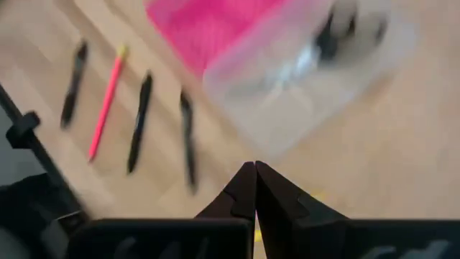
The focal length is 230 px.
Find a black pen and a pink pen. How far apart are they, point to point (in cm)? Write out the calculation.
Black pen: pixel (146, 90), depth: about 32.4 cm
Pink pen: pixel (123, 50), depth: about 34.2 cm
Difference across the image: about 7.5 cm
Depth difference = 34.2 - 32.4 = 1.8 cm
Total distance = sqrt(difference across the image^2 + depth difference^2) = sqrt(7.5^2 + 1.8^2) = 7.7 cm
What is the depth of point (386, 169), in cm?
26.3
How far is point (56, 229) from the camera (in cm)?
29.2
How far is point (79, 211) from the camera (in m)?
0.326
